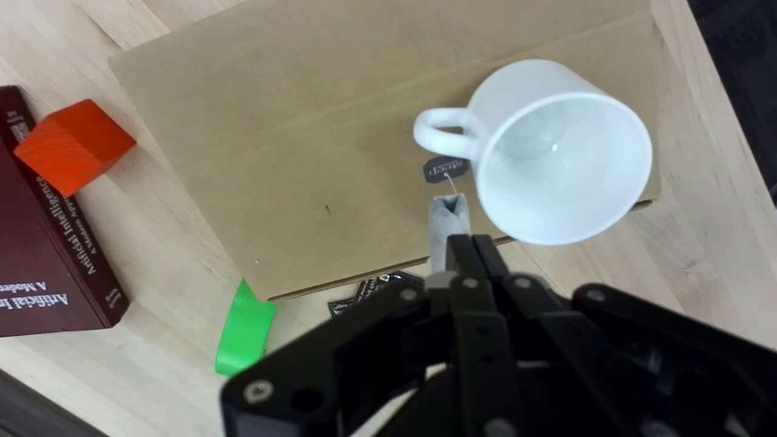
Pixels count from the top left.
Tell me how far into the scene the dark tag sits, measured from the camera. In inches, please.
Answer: 11.9
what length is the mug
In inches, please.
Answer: 4.2
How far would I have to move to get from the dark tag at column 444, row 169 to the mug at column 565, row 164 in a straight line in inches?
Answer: 3.1
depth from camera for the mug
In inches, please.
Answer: 10.1
